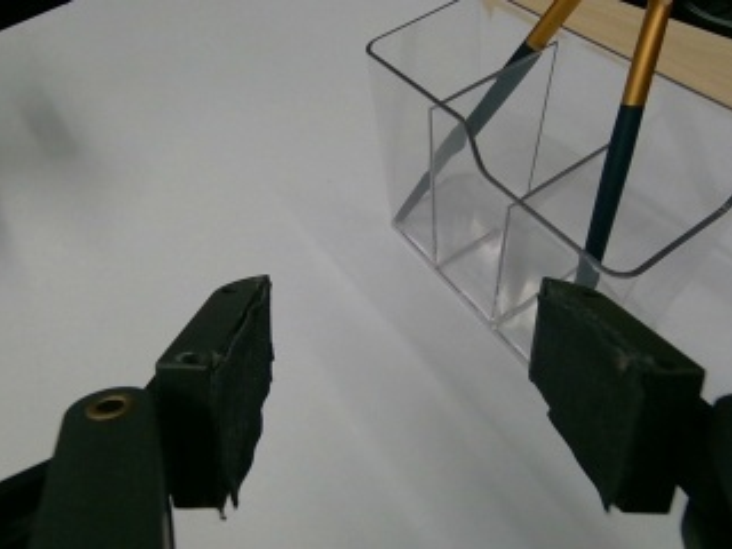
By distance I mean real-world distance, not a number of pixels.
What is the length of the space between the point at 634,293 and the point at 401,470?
0.354 feet

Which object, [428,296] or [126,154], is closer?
[428,296]

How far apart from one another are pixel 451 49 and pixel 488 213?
0.273 ft

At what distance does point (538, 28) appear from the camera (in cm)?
18.3

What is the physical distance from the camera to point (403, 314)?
237mm

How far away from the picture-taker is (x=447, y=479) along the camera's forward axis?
19.2 cm

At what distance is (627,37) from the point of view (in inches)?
14.95

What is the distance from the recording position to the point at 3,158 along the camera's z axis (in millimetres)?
359

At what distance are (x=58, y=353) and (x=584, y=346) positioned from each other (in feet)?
0.85

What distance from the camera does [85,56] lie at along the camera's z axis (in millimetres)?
433

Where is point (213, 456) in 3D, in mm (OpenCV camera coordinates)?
(-22, 26, 70)

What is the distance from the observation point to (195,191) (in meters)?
0.31

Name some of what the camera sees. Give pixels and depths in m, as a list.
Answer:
- brush (621, 138): 0.167 m
- holder (671, 184): 0.180 m

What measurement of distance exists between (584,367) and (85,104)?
0.43 m

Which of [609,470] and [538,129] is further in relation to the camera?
[538,129]

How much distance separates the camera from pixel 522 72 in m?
0.19

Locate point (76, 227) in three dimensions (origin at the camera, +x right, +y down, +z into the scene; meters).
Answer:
(-0.181, -0.029, 0.305)

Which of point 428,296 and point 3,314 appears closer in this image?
point 428,296
